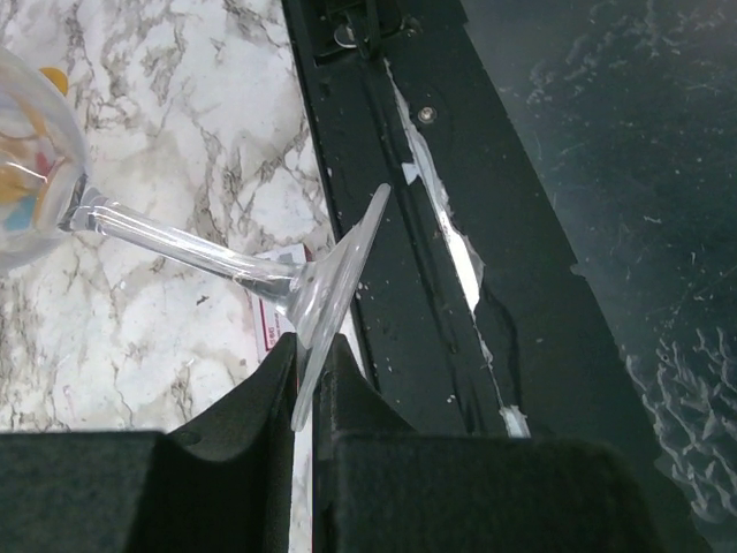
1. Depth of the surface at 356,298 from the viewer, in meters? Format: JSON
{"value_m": 0.30}
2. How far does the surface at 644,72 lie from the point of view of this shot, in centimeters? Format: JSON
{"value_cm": 32}
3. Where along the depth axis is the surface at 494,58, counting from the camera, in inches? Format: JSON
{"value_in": 13}
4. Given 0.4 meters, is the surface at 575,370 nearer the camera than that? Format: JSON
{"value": true}
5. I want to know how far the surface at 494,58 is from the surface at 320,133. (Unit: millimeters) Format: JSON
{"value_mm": 127}
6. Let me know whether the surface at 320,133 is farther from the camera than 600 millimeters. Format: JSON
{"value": false}
